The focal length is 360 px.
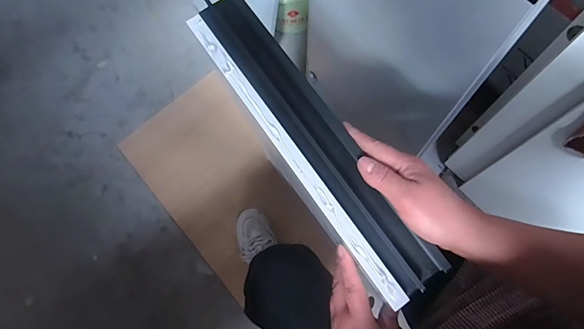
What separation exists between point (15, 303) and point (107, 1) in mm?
1020

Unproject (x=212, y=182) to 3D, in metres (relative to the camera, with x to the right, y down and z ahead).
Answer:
(-0.243, 0.056, 1.136)

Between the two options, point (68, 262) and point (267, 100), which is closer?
point (267, 100)

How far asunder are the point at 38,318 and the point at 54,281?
99 millimetres

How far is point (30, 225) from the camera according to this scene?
115.9 centimetres

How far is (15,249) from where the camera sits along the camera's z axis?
44.11 inches

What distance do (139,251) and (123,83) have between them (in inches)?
22.07

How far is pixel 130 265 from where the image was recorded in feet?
3.525

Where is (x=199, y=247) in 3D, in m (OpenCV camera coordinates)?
(-0.258, 0.234, 1.042)

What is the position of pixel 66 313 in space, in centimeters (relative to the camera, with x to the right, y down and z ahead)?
(-63.3, 41.9, 107.3)

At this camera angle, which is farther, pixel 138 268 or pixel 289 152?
pixel 138 268

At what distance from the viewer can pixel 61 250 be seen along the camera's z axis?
3.657 feet

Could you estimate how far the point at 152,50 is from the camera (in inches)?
50.20

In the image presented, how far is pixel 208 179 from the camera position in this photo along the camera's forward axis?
3.723 ft

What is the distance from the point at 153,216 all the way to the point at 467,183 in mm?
910

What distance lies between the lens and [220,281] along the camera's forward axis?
101.9cm

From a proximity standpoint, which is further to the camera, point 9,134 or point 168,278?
point 9,134

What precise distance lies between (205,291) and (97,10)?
106.5 centimetres

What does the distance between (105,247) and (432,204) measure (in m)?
1.051

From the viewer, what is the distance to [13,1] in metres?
1.400

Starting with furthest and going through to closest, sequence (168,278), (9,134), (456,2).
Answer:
(9,134)
(168,278)
(456,2)

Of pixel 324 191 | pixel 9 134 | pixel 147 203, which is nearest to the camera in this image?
pixel 324 191

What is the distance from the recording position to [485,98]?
972mm
